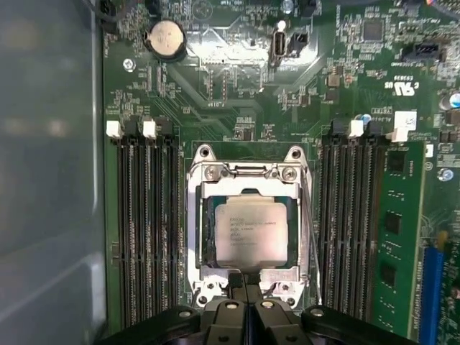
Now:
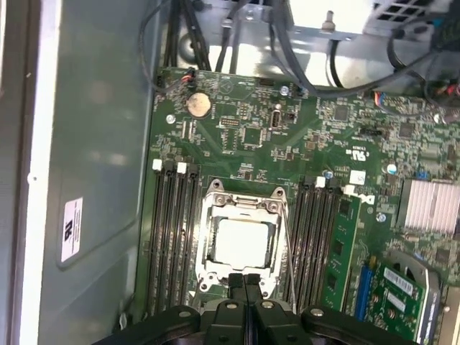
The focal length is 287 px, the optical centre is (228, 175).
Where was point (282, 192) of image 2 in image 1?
[299, 154]
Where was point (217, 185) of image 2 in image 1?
[206, 153]
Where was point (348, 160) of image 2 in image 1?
[389, 97]
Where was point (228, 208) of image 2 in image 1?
[224, 183]
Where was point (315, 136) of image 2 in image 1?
[338, 67]
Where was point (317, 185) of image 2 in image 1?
[351, 134]
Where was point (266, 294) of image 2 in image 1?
[292, 301]
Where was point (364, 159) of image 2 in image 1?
[411, 93]
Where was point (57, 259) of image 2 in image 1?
out of view
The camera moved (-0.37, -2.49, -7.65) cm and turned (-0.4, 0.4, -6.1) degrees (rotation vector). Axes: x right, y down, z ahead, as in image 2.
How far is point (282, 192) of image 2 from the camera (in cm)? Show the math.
Match in image 1: (299, 154)
Lens distortion: small
With the camera's turn undone = (299, 154) rotated by (0.4, -0.4, 6.1) degrees = (299, 160)
Parallax in y = 160 - 192 = -32 px
Pixels from centre = 160 - 175 = -15 px
Depth = (focal length × move down - pixels from centre × move ahead) / parallax = (287 × (-2.49) - (-15) × (-7.65)) / (-32) = (-714.63 - 114.75) / (-32) = -829.38 / (-32) = 25.9 cm
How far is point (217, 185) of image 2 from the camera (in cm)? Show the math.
Match in image 1: (206, 153)
Lens distortion: small
With the camera's turn undone = (206, 153) rotated by (0.4, -0.4, 6.1) degrees = (207, 149)
Parallax in y = 149 - 185 = -36 px
Pixels from centre = 149 - 175 = -26 px
Depth = (focal length × move down - pixels from centre × move ahead) / parallax = (287 × (-2.49) - (-26) × (-7.65)) / (-36) = (-714.63 - 198.9) / (-36) = -913.53 / (-36) = 25.4 cm
